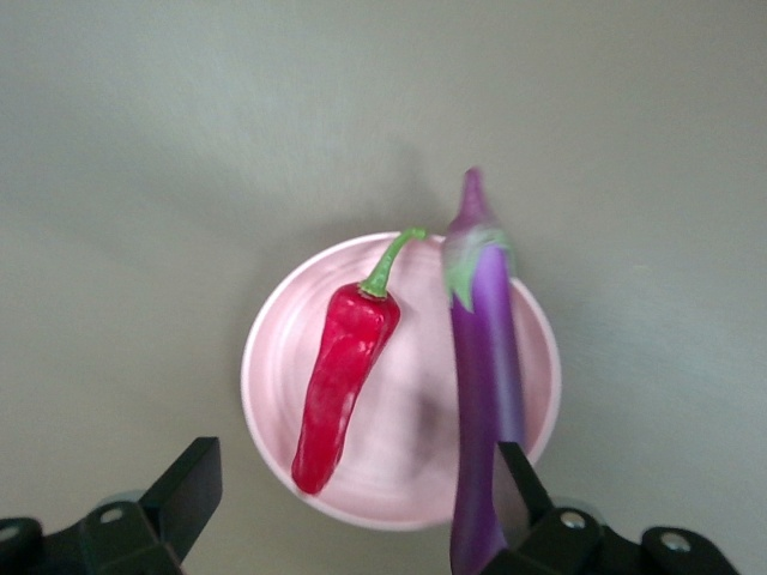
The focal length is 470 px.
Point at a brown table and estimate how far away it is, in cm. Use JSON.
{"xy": [144, 144], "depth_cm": 29.0}
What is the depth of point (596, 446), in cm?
32.7
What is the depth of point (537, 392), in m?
0.30
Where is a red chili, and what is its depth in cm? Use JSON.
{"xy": [342, 381], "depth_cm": 27.0}
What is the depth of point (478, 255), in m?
0.24
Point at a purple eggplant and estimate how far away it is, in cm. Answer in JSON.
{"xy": [485, 371], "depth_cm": 25.2}
